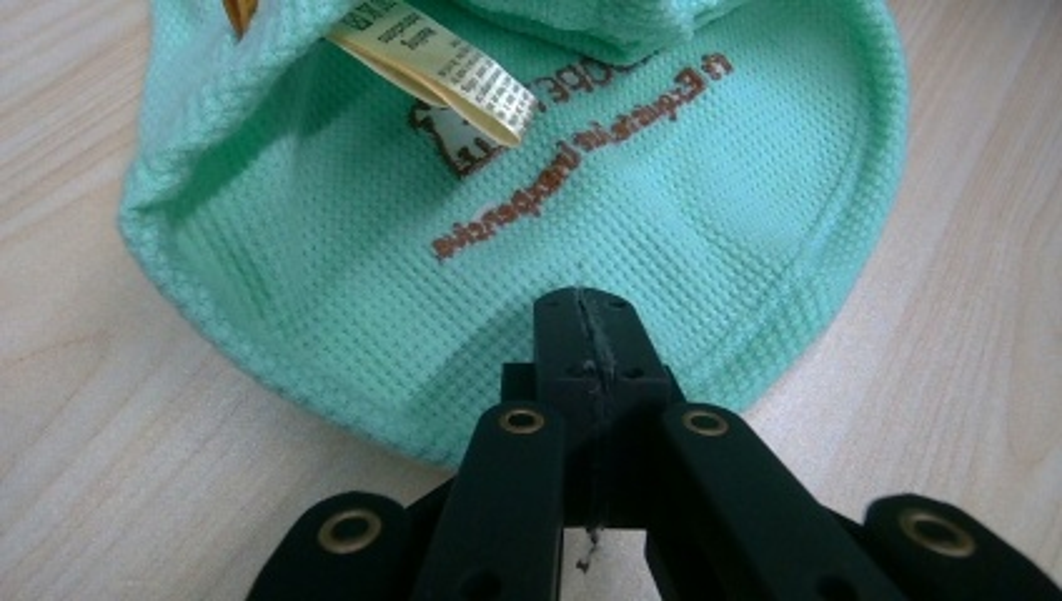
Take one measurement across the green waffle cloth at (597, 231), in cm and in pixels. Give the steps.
Actual size: about 15.4 cm
Endpoints: (123, 231), (877, 231)
Size in the image = 877 - 123 = 754 px
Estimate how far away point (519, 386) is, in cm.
8.2
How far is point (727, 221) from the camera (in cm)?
12.9
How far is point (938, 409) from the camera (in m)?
0.12
